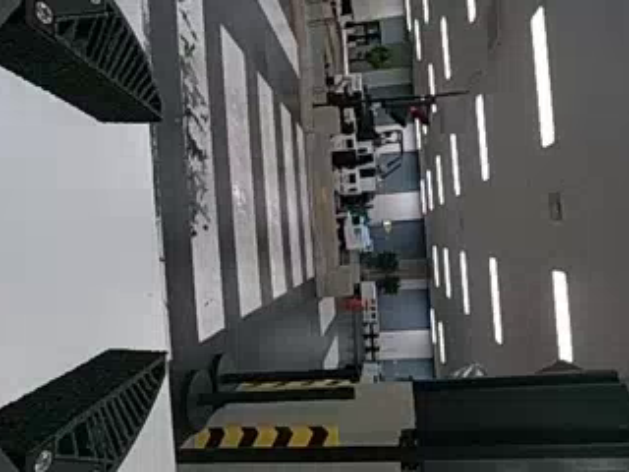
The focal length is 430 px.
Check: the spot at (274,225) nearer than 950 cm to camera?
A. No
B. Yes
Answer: B
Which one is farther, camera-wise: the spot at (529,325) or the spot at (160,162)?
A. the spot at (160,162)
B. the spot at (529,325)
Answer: B
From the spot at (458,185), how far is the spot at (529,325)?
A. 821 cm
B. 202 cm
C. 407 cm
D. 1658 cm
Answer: C
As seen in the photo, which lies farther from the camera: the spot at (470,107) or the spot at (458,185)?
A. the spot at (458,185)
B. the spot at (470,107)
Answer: A
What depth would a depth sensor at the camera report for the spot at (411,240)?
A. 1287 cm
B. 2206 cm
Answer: A
